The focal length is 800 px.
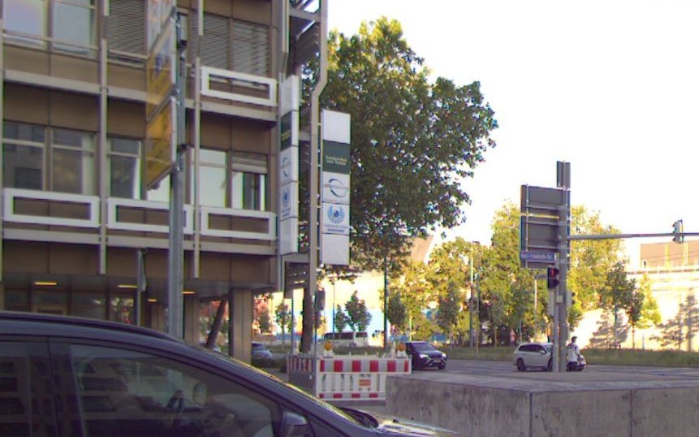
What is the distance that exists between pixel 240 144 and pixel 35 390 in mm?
23935

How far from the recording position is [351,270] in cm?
5162

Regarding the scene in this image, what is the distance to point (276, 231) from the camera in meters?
25.7

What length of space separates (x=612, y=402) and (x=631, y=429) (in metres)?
0.37

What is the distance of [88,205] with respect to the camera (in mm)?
23954

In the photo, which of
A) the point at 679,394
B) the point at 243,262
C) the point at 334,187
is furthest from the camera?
the point at 334,187

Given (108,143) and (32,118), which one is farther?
(108,143)

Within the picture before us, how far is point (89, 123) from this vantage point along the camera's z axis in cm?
2529

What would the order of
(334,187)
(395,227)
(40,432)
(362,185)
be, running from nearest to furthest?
(40,432)
(334,187)
(362,185)
(395,227)

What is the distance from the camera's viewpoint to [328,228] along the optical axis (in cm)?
2855

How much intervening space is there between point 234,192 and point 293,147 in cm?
259

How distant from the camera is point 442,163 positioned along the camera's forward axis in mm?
40863

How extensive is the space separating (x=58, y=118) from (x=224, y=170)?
185 inches

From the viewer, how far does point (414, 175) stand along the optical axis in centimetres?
3397

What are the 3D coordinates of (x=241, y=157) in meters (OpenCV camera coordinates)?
(-3.29, -1.78, 27.03)

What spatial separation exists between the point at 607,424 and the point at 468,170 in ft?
91.8

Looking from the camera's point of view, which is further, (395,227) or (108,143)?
(395,227)

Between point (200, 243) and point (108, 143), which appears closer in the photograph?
point (200, 243)

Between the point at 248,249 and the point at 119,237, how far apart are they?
13.3ft

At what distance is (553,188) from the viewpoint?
27809mm

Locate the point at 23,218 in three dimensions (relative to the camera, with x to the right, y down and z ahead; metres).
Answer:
(-8.74, 0.13, 24.29)

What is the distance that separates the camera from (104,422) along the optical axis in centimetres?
410

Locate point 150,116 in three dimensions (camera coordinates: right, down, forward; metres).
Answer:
(-2.05, -1.01, 9.33)
